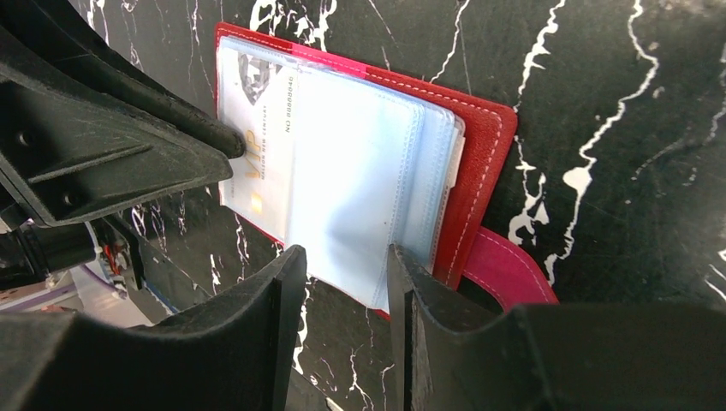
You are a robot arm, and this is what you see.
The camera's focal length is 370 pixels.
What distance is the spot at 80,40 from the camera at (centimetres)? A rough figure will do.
The camera is 17 cm from the spot at 80,40.
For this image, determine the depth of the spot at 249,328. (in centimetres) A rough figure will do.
7 cm, roughly.
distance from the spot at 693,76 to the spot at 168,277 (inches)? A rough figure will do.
About 15 in, straight-line.
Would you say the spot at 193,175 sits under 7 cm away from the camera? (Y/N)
N
